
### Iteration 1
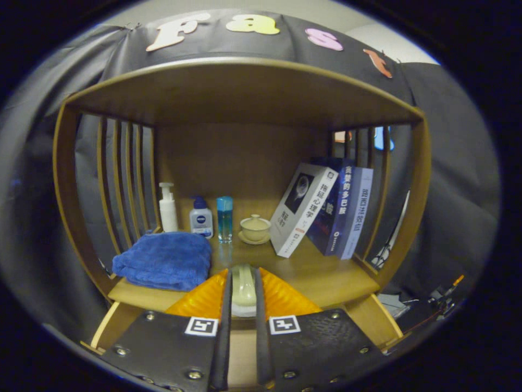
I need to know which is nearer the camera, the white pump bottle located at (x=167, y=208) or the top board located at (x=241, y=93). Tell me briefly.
The top board is closer.

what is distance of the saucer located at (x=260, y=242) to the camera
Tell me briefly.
It's about 443 millimeters away.

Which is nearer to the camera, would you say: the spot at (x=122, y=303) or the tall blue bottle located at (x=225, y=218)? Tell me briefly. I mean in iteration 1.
Going with the spot at (x=122, y=303).


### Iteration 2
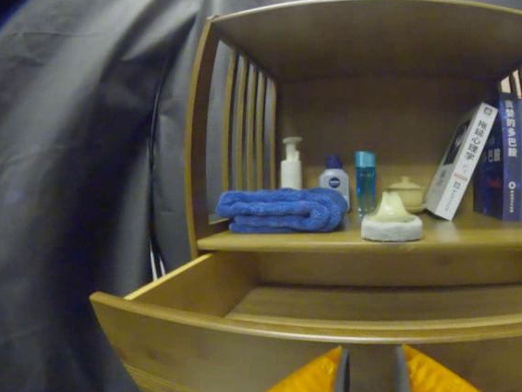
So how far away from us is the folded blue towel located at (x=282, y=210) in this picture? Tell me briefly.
Roughly 406 millimeters.

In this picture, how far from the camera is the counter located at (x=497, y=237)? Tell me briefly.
Estimated at 282 millimeters.

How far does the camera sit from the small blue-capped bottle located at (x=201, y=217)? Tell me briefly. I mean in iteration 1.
Its depth is about 439 millimeters.


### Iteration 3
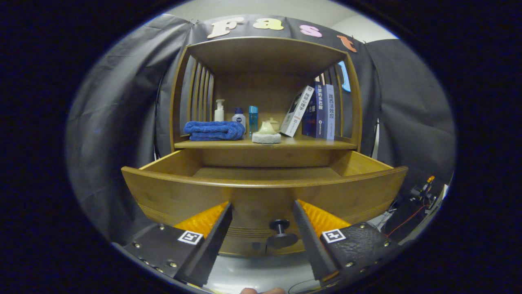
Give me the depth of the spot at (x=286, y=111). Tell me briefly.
It's roughly 640 millimeters from the lens.

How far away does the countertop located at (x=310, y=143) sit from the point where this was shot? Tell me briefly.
About 350 millimeters.

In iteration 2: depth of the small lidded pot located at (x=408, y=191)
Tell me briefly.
Maybe 513 millimeters.

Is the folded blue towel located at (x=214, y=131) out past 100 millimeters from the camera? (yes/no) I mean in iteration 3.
Yes


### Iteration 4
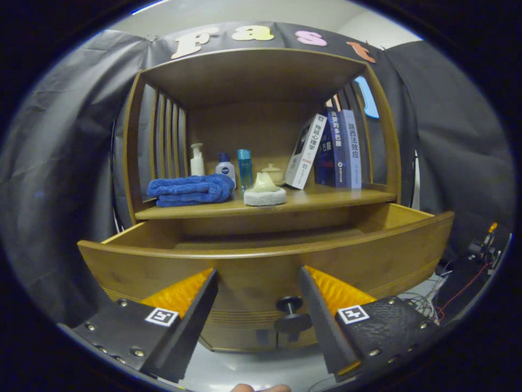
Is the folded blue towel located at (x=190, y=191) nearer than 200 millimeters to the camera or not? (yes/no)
No

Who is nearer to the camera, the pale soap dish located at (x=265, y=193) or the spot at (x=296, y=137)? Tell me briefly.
The pale soap dish located at (x=265, y=193) sits closer.

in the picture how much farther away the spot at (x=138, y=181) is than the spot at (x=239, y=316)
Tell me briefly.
147 millimeters farther.

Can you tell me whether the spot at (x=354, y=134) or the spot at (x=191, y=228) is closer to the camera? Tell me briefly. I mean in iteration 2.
The spot at (x=191, y=228), it seems.


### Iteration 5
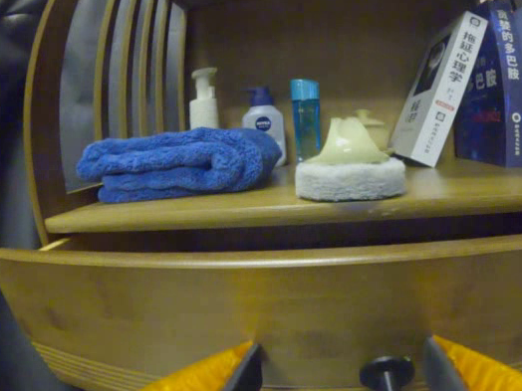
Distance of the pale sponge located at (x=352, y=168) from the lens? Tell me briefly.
Its depth is about 187 millimeters.

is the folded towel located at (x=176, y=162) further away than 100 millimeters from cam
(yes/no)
Yes

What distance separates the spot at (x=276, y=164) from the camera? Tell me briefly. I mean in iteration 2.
The camera is 692 millimeters from the spot at (x=276, y=164).

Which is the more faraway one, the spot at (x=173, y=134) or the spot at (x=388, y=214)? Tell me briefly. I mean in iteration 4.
the spot at (x=173, y=134)

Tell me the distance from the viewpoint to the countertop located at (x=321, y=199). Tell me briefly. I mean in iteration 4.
The camera is 318 millimeters from the countertop located at (x=321, y=199).

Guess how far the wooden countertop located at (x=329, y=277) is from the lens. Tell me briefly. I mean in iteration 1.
315 millimeters, roughly.

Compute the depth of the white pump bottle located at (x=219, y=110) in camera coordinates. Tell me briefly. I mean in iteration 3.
The white pump bottle located at (x=219, y=110) sits about 550 millimeters away.

